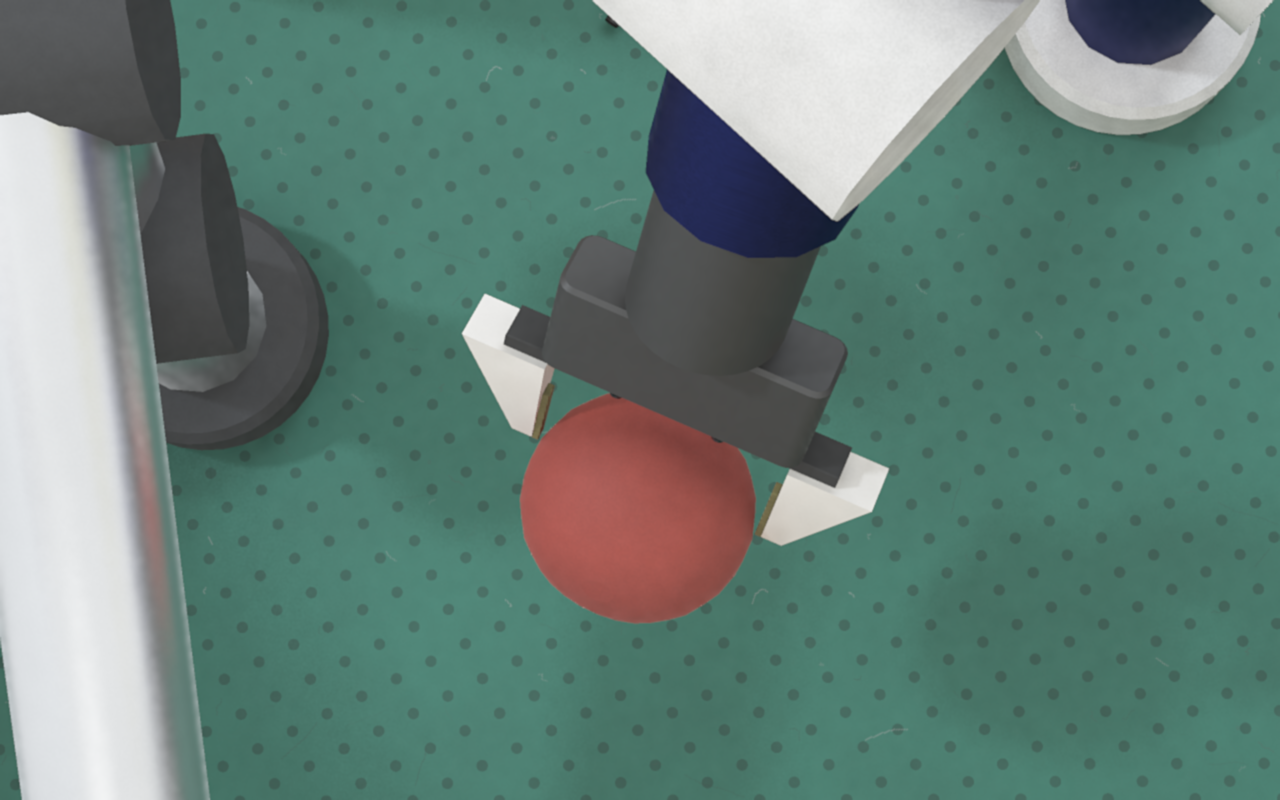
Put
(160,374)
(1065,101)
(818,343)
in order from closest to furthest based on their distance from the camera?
(818,343) → (160,374) → (1065,101)

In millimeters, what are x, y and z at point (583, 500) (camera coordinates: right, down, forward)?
(-18, 32, 728)

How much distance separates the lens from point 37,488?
69.1 centimetres

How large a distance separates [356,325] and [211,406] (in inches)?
2.89

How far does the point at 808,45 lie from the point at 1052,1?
0.424 m

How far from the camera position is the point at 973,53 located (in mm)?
538

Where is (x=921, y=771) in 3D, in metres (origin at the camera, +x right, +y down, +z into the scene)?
(0.114, 0.150, 0.937)

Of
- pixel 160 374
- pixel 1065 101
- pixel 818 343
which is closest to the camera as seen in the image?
pixel 818 343

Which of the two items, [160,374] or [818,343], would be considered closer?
[818,343]

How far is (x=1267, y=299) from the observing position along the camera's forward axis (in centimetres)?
95.6

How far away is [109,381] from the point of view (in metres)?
0.694

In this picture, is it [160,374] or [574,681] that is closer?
[160,374]

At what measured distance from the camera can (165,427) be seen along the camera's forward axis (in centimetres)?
92.1

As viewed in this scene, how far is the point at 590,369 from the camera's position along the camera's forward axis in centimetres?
70.3

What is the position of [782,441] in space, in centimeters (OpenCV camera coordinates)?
(4.3, 1.2, 69.4)

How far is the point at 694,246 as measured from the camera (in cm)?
62.5

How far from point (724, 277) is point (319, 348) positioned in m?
0.343

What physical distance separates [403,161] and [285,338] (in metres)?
0.096

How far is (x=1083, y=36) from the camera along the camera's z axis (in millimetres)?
929

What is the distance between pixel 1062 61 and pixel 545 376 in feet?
1.028

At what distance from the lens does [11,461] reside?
69.3cm

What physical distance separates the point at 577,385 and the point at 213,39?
21.2 cm

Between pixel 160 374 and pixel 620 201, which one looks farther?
pixel 620 201
